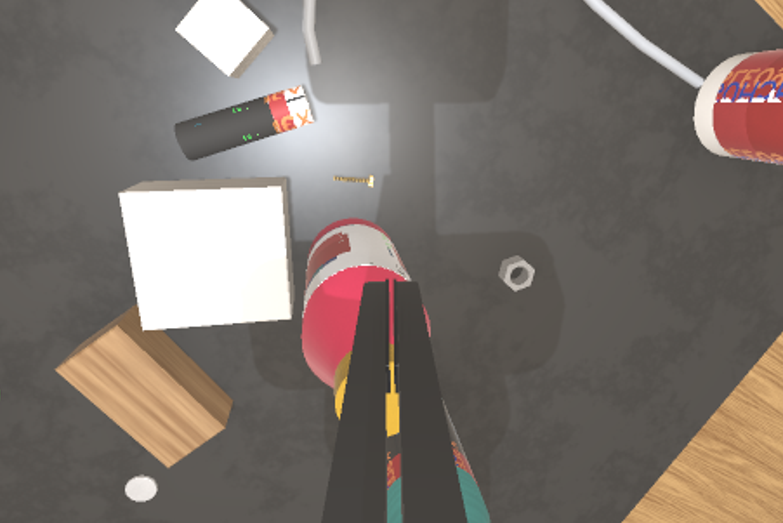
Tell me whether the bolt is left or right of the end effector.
left

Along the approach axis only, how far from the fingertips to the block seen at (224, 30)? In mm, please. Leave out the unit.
151

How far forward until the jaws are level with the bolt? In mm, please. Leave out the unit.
155

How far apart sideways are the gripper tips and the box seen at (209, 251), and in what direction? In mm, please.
left 95

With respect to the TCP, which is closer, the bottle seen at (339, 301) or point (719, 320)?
bottle seen at (339, 301)

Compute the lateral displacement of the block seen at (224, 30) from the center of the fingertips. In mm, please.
left 78

